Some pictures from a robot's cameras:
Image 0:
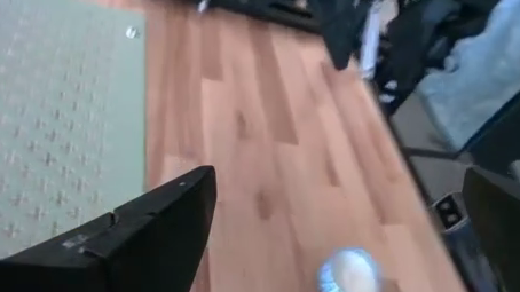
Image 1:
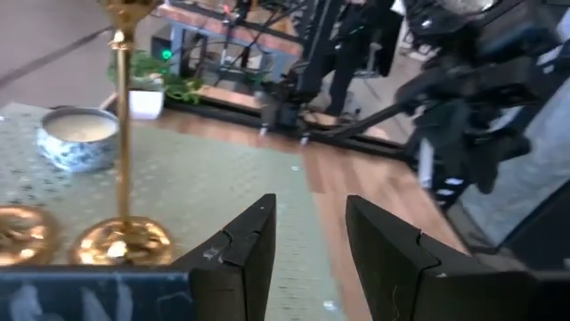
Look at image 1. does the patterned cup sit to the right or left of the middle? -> left
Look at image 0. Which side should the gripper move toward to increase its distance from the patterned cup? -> left
